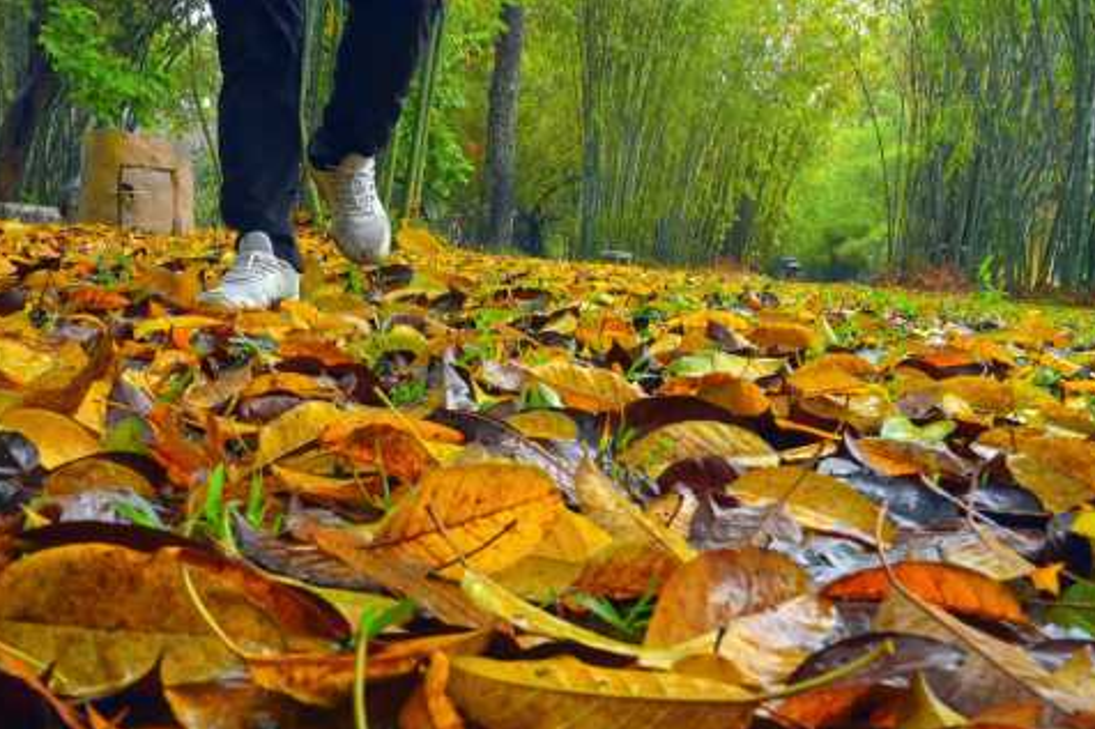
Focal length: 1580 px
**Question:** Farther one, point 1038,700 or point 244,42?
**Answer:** point 244,42

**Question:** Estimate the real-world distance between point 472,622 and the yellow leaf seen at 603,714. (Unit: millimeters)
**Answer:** 86

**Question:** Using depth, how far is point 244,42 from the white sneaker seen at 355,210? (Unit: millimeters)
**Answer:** 707

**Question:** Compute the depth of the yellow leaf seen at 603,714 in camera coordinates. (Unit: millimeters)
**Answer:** 598

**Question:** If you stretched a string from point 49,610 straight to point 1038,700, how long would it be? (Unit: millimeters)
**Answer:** 405

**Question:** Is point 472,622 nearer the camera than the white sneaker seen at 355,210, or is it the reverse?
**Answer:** point 472,622

